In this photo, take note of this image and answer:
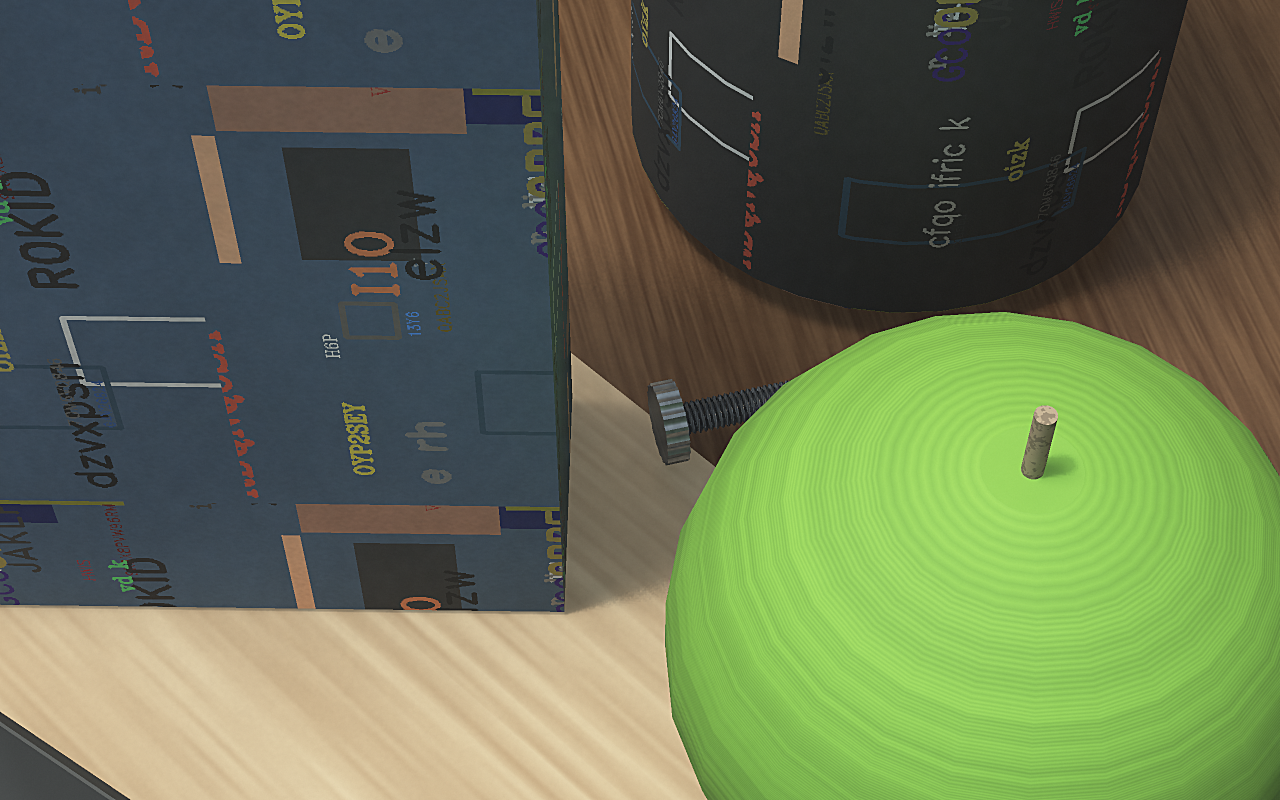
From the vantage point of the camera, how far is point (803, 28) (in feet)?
1.010

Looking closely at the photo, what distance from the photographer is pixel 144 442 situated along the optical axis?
293 mm

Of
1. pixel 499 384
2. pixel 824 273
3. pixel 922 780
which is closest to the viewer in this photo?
pixel 922 780

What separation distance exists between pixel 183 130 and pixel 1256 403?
6.88 inches

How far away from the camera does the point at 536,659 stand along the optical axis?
1.054 feet

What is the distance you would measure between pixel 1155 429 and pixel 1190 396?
11 millimetres

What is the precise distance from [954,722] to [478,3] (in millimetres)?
88

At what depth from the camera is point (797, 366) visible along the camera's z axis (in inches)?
13.85

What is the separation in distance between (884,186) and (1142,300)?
0.055 m

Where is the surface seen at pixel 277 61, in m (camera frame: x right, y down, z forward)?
(-0.037, -0.034, 0.237)

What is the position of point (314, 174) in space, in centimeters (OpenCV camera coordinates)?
(-3.5, -2.4, 25.1)

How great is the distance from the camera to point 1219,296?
0.360 meters

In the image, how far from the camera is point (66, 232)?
0.259 meters

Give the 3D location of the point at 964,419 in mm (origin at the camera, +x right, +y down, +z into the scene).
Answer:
(36, 2, 258)

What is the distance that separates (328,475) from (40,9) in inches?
3.32

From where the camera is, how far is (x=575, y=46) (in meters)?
0.390

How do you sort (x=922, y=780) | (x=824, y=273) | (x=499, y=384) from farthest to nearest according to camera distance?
(x=824, y=273) → (x=499, y=384) → (x=922, y=780)

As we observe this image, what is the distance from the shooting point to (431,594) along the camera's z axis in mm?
321

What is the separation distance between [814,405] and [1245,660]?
55 millimetres

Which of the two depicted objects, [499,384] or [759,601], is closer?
[759,601]

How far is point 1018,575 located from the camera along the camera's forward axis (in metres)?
0.247
